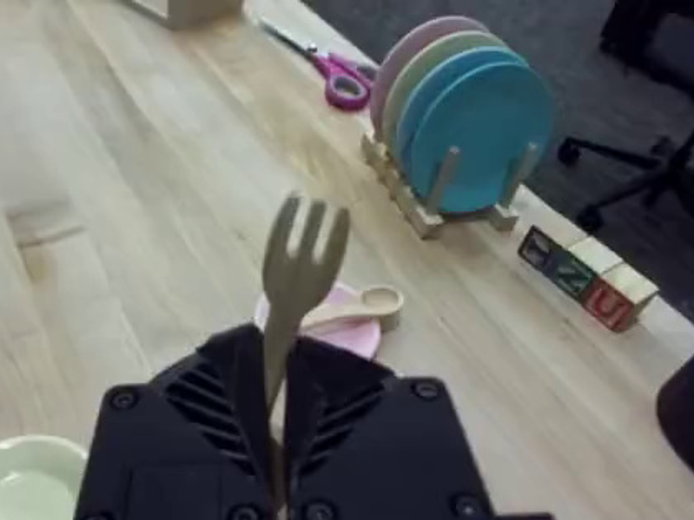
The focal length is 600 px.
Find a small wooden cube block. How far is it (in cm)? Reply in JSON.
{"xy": [622, 291], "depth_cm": 40.3}
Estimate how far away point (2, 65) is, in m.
0.564
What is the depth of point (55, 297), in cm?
37.7
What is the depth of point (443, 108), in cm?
41.3
